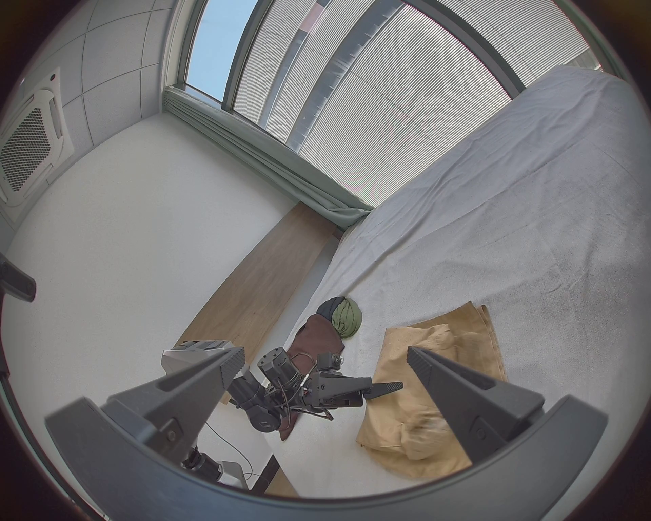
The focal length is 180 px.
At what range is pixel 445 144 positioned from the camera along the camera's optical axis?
824 mm

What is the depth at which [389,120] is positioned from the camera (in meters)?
0.872

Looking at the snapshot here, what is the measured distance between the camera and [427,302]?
35.1cm

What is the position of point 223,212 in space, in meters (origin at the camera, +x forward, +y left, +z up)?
(1.129, 0.727, 0.348)

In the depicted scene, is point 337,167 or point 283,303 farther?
point 337,167

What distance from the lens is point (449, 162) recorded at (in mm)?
657

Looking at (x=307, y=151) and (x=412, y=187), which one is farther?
(x=307, y=151)

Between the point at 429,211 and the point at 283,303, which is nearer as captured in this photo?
the point at 429,211

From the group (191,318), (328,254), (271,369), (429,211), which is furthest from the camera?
(328,254)

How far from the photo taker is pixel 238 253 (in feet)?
3.527

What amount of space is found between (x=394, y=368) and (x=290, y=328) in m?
0.854

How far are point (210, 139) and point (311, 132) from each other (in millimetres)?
1044

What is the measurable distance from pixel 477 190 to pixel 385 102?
86.0 cm

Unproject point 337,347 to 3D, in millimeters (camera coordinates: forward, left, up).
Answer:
(509, -38, -266)

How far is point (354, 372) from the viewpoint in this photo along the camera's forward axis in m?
0.395

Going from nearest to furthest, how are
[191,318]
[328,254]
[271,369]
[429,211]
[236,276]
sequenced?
[271,369], [429,211], [191,318], [236,276], [328,254]

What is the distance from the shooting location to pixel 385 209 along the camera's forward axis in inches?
40.94

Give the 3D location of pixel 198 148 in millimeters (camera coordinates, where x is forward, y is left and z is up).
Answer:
(1206, 1142, 1015)

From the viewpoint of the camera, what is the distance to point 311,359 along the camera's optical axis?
508 millimetres

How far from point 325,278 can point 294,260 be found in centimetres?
27.8

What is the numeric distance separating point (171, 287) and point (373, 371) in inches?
42.63

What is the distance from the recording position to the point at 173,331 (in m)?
0.716

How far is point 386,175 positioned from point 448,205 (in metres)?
0.759
